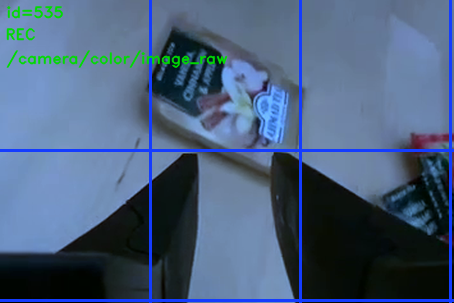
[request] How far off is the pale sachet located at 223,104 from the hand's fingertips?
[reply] The fingertips are 8.3 cm from the pale sachet located at 223,104.
